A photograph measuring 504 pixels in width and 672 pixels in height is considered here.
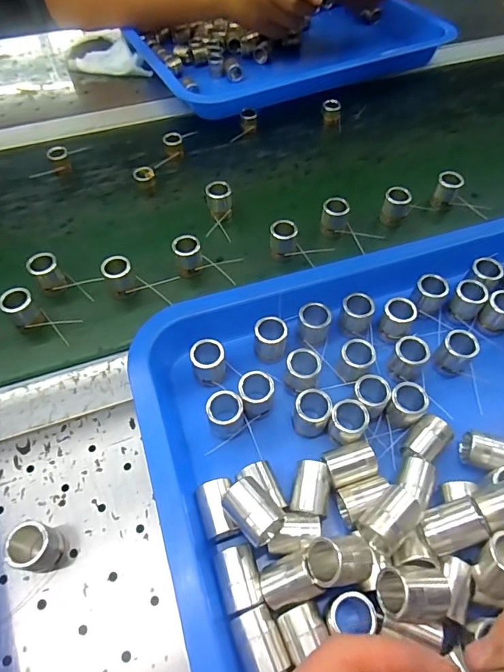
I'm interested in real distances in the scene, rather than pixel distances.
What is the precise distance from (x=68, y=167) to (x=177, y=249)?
194 mm

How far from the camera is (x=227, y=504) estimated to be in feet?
0.82

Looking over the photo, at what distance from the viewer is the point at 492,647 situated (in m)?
0.16

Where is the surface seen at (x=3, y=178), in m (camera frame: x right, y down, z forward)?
(-0.254, -0.162, 0.460)

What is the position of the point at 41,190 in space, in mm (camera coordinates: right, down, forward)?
(-212, -147, 452)

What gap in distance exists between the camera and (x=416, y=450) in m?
0.28

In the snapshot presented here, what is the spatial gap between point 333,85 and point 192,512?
533mm

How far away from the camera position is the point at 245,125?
0.50 metres

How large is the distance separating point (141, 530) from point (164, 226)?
26.4 centimetres

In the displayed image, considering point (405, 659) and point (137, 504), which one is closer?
point (405, 659)

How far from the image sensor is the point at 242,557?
0.25 meters

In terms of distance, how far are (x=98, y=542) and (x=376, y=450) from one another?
18.1cm

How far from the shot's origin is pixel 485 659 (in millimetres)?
159

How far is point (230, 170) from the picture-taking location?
0.47 meters

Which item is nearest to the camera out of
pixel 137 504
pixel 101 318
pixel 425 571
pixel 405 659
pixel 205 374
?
pixel 405 659

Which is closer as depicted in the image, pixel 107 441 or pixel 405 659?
pixel 405 659

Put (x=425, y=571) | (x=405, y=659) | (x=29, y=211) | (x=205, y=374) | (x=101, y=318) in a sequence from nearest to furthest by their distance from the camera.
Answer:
(x=405, y=659) < (x=425, y=571) < (x=205, y=374) < (x=101, y=318) < (x=29, y=211)

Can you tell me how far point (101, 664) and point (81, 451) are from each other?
4.65 inches

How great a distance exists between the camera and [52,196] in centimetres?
44.8

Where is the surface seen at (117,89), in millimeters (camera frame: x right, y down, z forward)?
(-166, -305, 549)

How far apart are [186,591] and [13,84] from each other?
0.61 m

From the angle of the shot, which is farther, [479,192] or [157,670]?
[479,192]

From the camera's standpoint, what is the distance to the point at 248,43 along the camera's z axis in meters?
0.58
